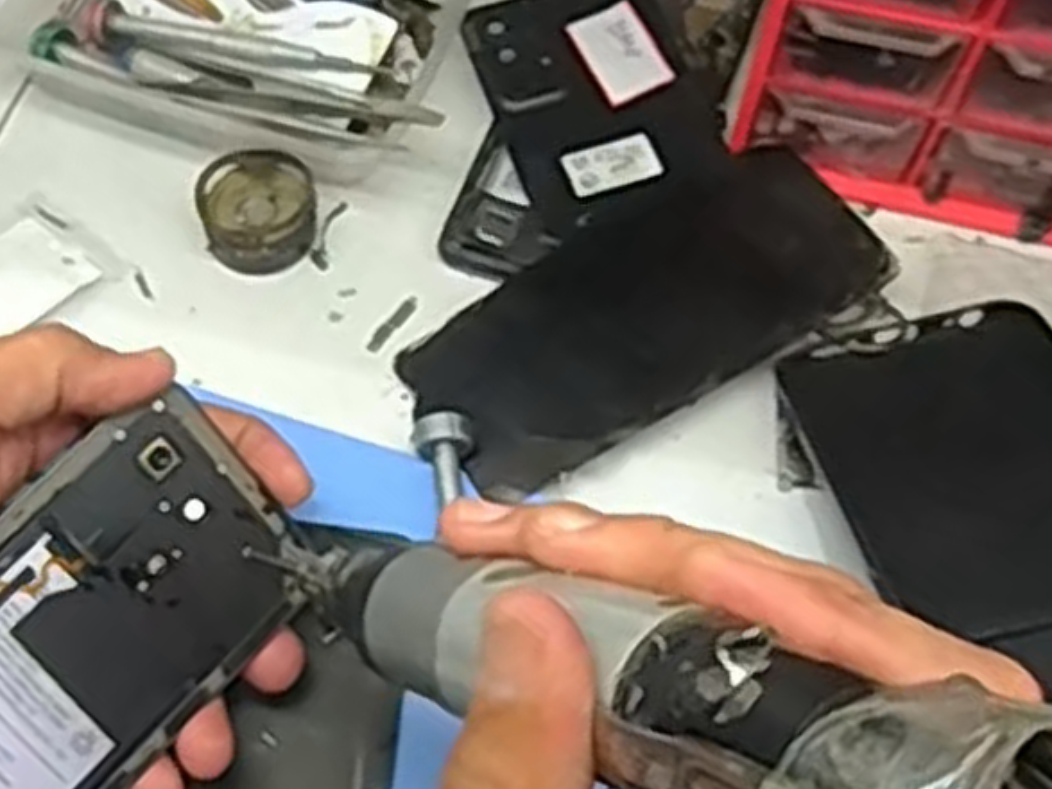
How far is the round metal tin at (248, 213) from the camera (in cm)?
46.0
